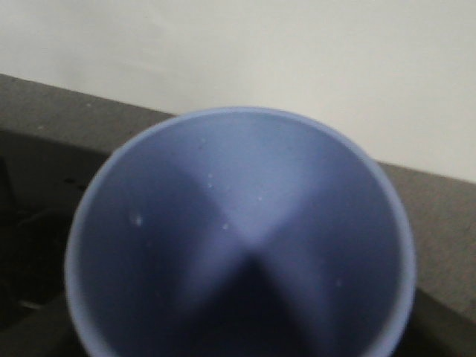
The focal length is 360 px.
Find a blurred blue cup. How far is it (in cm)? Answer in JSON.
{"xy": [242, 237], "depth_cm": 13.9}
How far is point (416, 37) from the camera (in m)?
0.36
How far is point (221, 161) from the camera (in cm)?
12.4
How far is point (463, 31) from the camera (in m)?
0.36
